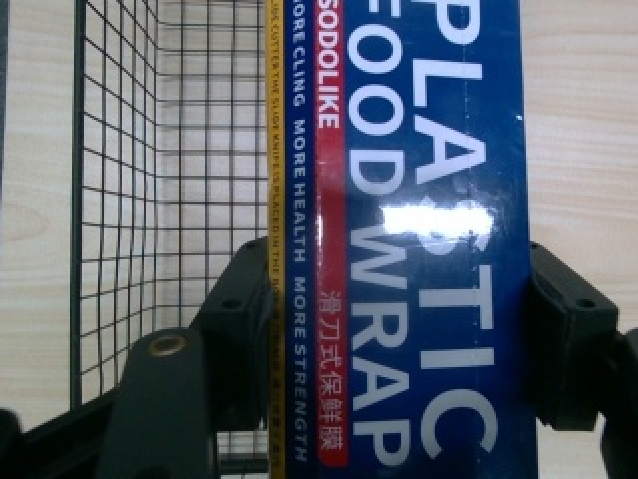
I'd like the distance from the camera to the plastic food wrap box at pixel (411, 240).
1) 12 cm
2) 6 cm
3) 4 cm
4) 8 cm
4) 8 cm
I'd like the distance from the camera to the surface at (284, 112).
1) 8 cm
2) 2 cm
3) 3 cm
4) 5 cm
1) 8 cm
I'd like the distance from the camera to the surface at (577, 360).
1) 15 cm
2) 7 cm
2) 7 cm
I'd like the distance from the camera to the surface at (345, 340).
1) 8 cm
2) 4 cm
1) 8 cm
I'd like the distance from the camera to the surface at (599, 222).
1) 23 cm
2) 16 cm
3) 11 cm
1) 23 cm
I'd like the distance from the camera to the surface at (252, 258).
1) 9 cm
2) 4 cm
1) 9 cm
